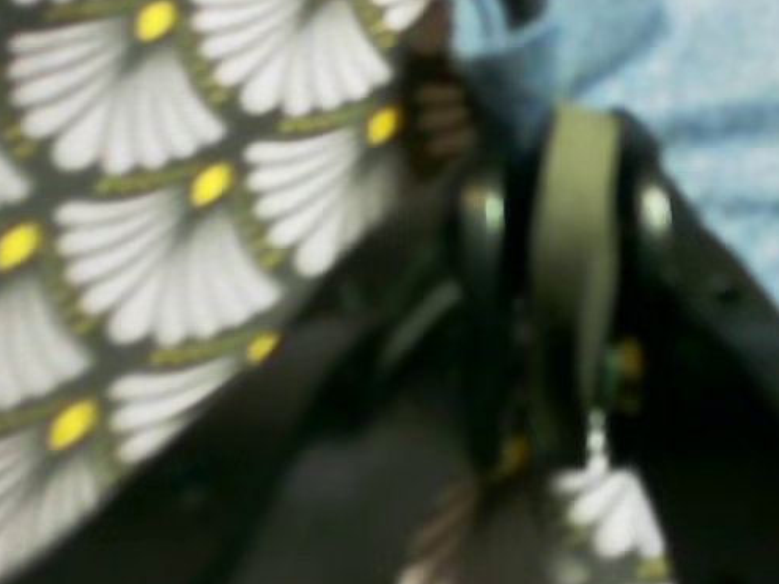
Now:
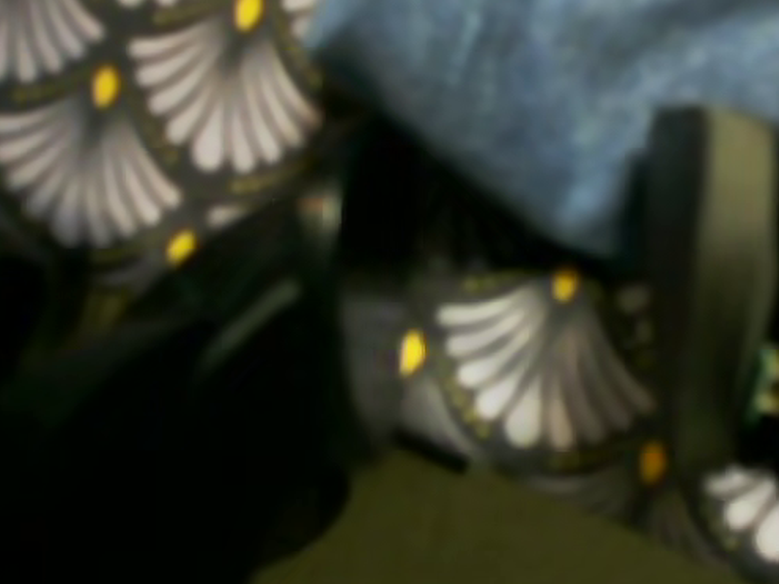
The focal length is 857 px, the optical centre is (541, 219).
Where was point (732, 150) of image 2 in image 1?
moved
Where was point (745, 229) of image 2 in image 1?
moved
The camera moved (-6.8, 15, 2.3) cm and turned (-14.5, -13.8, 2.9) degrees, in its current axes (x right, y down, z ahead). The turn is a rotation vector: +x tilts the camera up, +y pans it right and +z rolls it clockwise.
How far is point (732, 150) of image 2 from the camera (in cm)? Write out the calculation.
Match in image 1: it moved, so can't triangulate
Estimated depth ≈ 9.2 cm
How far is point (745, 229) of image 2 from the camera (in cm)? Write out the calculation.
Match in image 1: it moved, so can't triangulate
Estimated depth ≈ 9.0 cm
